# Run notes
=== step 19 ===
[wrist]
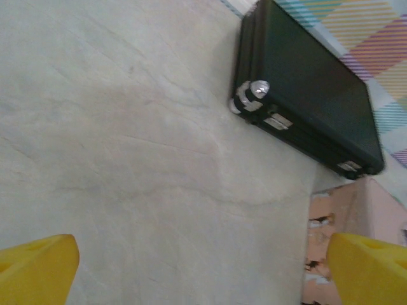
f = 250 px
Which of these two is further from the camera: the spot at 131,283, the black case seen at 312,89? the black case seen at 312,89
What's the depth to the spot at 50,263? 0.078 m
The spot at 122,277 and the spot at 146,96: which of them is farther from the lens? the spot at 146,96
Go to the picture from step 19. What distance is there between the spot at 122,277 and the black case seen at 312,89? 0.337 m
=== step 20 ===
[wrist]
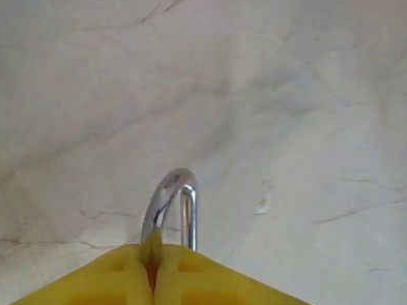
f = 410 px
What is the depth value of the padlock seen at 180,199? 0.134 m
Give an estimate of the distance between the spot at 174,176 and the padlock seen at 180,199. 0.009 m
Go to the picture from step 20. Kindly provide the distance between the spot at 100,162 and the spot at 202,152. 0.035 m
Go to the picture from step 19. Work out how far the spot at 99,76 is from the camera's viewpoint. 0.254 m
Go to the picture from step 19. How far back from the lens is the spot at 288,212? 0.340 m
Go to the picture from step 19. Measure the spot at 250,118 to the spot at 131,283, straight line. 0.239 m
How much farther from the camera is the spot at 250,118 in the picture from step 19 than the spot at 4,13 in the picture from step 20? 0.248 m
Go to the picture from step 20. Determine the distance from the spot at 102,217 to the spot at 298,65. 0.087 m
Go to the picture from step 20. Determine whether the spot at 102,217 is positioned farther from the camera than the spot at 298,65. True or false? false
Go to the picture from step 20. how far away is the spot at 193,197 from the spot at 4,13 0.080 m
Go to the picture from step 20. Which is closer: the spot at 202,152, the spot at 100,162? the spot at 100,162
